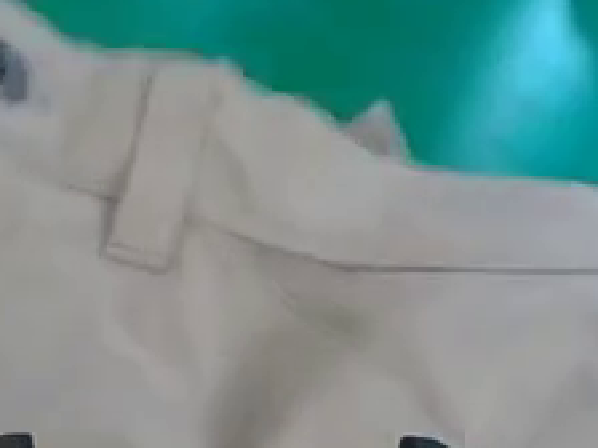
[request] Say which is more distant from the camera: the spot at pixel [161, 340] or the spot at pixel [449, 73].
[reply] the spot at pixel [449, 73]
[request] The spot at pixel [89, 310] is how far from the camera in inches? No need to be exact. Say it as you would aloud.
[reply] ten inches
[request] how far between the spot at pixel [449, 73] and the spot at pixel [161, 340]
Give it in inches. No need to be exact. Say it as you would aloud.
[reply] eight inches
